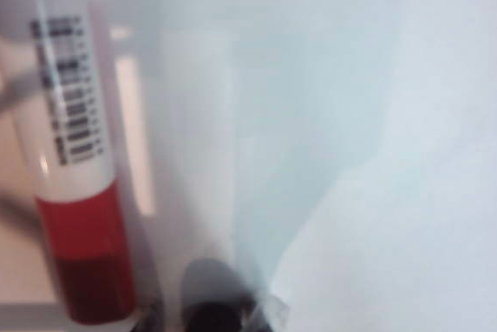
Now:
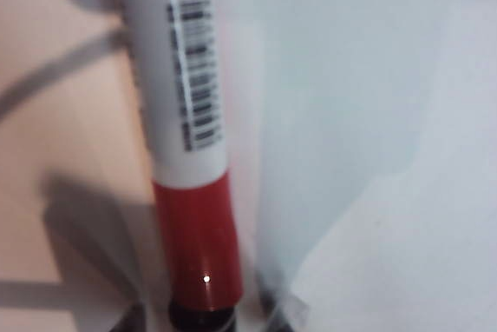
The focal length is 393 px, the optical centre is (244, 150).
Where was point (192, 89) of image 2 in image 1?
[65, 103]
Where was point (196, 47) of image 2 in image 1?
[68, 62]
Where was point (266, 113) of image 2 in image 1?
[154, 127]
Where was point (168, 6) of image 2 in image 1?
[33, 22]
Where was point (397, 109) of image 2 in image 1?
[277, 124]
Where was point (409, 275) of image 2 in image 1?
[304, 282]
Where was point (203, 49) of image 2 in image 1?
[75, 64]
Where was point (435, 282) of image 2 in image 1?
[328, 287]
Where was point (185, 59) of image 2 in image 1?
[56, 74]
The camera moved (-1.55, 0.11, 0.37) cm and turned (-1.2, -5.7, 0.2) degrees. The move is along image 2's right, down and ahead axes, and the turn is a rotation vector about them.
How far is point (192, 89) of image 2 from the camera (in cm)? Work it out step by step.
In image 1: (65, 103)
Lens distortion: small
With the camera's turn undone = (65, 103) rotated by (1.2, 5.7, -0.2) degrees = (110, 97)
Parallax in x = 110 − 192 = -82 px
Pixels from centre = 110 − 244 = -134 px
Depth = (focal length × move right − pixels from centre × move ahead) / parallax = (393 × (-1.55) − (-134) × 0.37) / (-82) = (-609.15 − (-49.58)) / (-82) = -559.57 / (-82) = 6.8 cm
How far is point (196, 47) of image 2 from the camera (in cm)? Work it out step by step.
In image 1: (68, 62)
Lens distortion: small
With the camera's turn undone = (68, 62) rotated by (1.2, 5.7, -0.2) degrees = (112, 57)
Parallax in x = 112 − 196 = -84 px
Pixels from centre = 112 − 244 = -132 px
Depth = (focal length × move right − pixels from centre × move ahead) / parallax = (393 × (-1.55) − (-132) × 0.37) / (-84) = (-609.15 − (-48.84)) / (-84) = -560.31 / (-84) = 6.7 cm
